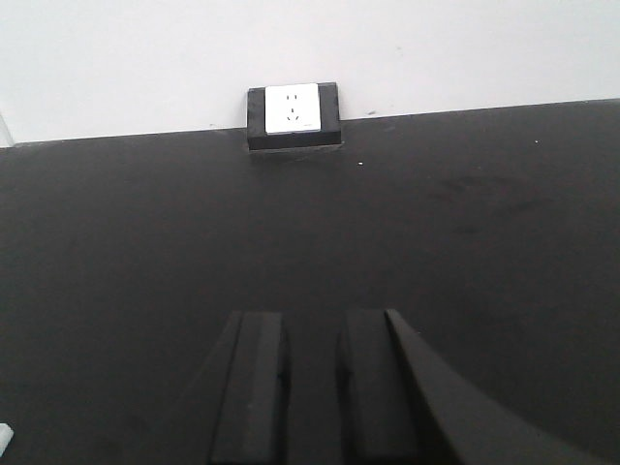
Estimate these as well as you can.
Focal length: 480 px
Estimate depth: the point at (384,329). Reply in plain English.
=> 10.3 cm from the camera.
What's the depth to the point at (584,251)? Reply in plain English.
=> Depth: 50.7 cm.
What's the depth to the point at (460,16)? Reply in plain English.
=> About 72.0 cm from the camera.
Find the distance between the point at (415,429) and the camera. Reply in plain English.
=> 7.9 cm or so.
If I'm looking through this camera, how far away is the point at (581,298)? Reply in plain English.
=> Depth: 45.6 cm.
Which one is closer up, the point at (90,396) or the point at (2,162)? Reply in plain English.
=> The closer one is the point at (90,396).
How far is it from the point at (460,16) over to the point at (581,298)? Reply in plain English.
=> I'd say 46.2 cm.
